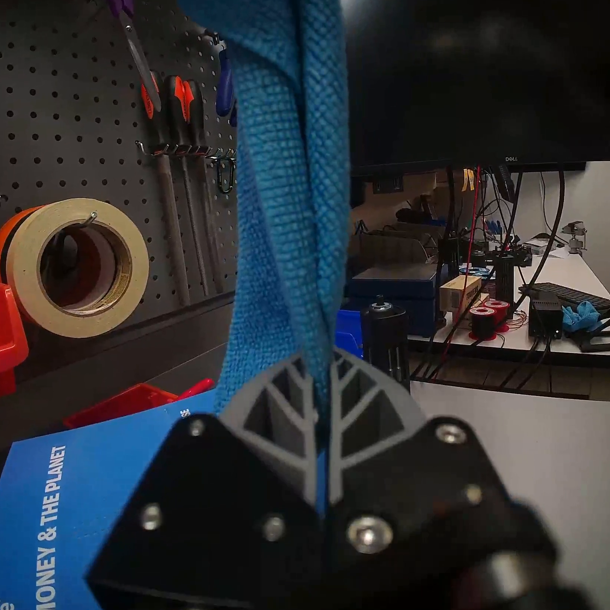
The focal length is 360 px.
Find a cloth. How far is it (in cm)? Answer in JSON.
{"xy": [584, 318], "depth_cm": 73.5}
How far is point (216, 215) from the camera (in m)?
0.56
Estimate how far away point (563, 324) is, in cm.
76.7
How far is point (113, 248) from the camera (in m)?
0.32
